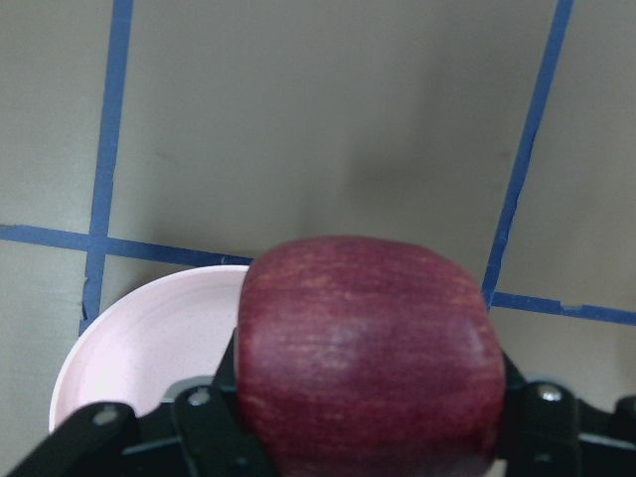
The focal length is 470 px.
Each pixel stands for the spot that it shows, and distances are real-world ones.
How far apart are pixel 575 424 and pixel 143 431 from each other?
0.304 feet

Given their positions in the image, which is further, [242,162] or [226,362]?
[242,162]

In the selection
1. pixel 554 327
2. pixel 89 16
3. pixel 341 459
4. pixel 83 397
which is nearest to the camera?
pixel 341 459

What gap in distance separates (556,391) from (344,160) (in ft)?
0.620

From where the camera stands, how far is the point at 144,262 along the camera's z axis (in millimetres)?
270

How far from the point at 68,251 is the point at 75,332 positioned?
49 mm

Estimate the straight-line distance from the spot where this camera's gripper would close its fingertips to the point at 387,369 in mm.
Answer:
49

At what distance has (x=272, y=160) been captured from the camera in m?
0.268

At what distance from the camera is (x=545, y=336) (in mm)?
315

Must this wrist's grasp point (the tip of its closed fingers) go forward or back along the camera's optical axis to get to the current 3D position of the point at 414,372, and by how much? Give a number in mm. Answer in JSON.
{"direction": "back", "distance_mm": 48}

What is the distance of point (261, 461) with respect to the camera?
0.078m

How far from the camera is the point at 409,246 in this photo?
14.6 centimetres

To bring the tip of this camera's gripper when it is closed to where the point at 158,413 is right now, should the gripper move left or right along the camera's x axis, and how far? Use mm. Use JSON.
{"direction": "left", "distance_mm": 48}

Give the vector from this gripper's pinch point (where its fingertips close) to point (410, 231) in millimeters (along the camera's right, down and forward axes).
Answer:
(41, -42, 128)

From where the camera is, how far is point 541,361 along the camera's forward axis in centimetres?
31.8

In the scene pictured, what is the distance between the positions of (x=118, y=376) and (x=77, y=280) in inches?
2.42

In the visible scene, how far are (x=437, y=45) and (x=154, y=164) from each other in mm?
174

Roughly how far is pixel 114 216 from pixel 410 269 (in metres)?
0.197

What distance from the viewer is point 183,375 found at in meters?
0.283

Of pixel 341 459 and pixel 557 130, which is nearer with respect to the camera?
pixel 341 459

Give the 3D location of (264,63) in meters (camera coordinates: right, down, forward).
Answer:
(-0.034, -0.096, 0.256)

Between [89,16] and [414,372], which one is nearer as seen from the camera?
[414,372]

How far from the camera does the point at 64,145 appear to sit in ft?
0.825

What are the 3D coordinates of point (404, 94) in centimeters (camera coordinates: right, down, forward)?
(4.6, -8.2, 27.0)

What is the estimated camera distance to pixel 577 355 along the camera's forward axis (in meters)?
0.321

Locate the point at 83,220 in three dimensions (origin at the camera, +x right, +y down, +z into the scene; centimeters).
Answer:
(-13.6, -0.9, 26.1)

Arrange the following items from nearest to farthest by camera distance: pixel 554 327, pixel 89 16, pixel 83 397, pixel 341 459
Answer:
pixel 341 459, pixel 89 16, pixel 83 397, pixel 554 327
